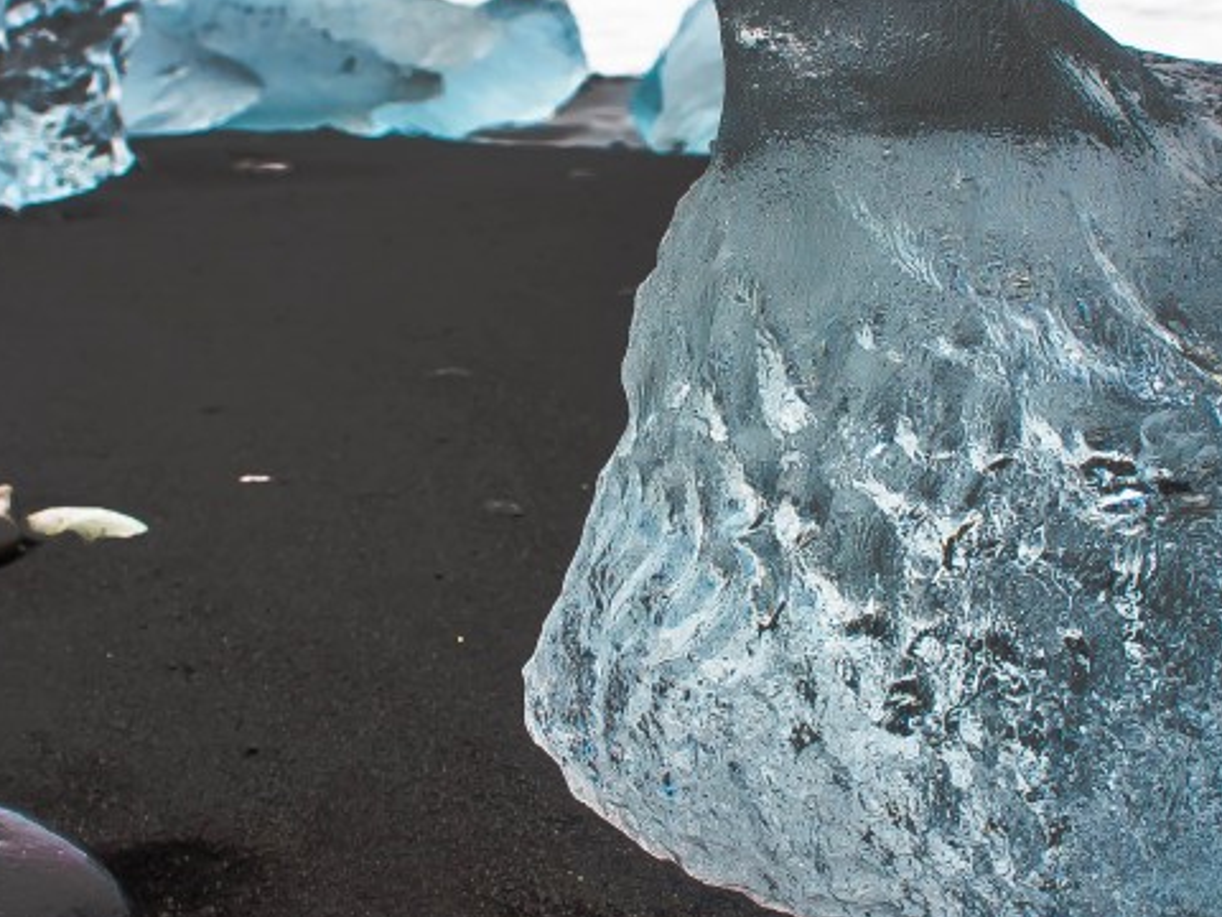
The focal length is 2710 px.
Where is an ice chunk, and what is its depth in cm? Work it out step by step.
Pixel: (337, 47)
Edge pixels: (148, 26), (586, 67)
Apparent size = √((586 − 148)² + (67 − 26)²) = 440 px
True size ≈ 76.0 cm
Distance = focal length × true size ÷ apparent size = 2710 × 76.0 ÷ 440 = 468.1 cm
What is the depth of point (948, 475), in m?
2.20
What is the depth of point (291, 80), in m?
4.68
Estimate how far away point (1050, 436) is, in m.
2.19
